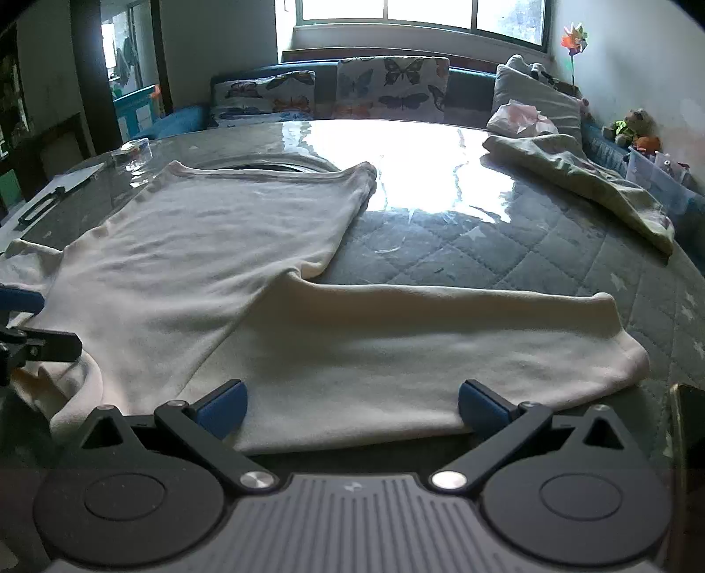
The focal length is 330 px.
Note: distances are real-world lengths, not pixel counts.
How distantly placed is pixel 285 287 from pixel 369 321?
0.050 meters

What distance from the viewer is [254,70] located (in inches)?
57.92

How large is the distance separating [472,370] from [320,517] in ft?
0.434

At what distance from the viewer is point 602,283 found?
215mm

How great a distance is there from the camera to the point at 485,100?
1.495m

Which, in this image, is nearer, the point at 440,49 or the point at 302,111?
the point at 302,111

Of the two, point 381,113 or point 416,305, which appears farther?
point 381,113

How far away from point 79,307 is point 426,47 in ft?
8.530

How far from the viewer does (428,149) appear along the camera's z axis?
410 mm

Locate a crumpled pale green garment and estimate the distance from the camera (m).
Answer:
(581, 176), 0.315 m

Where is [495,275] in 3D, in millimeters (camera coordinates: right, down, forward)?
(103, -22, 220)

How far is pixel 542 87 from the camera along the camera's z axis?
134.2cm

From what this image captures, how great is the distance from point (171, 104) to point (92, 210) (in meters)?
1.969

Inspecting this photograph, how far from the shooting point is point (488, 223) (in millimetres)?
271

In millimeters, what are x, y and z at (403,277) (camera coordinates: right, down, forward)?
(33, -18, 217)

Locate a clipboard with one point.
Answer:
[57,194]

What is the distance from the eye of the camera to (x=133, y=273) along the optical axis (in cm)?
22.5

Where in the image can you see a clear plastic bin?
[656, 176]

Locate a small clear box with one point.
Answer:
[131,150]

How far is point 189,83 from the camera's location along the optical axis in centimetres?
153.7

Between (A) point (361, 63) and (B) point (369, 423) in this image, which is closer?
(B) point (369, 423)
